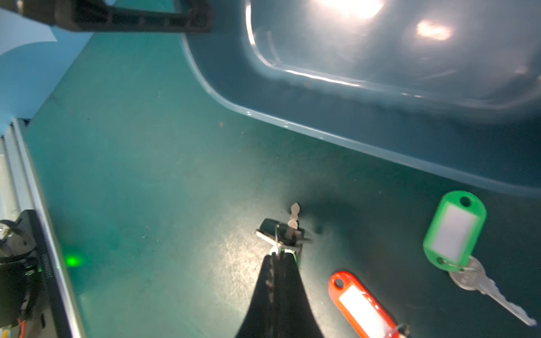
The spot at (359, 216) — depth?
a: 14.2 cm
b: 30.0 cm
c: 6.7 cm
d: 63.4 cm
a
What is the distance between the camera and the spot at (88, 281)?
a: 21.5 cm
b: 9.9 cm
a
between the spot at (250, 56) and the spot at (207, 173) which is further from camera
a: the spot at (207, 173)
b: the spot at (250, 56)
a
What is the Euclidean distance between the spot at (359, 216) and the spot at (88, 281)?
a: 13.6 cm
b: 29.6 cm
b
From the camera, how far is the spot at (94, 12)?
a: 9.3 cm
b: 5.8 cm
a
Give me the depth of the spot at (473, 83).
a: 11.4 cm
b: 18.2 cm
a
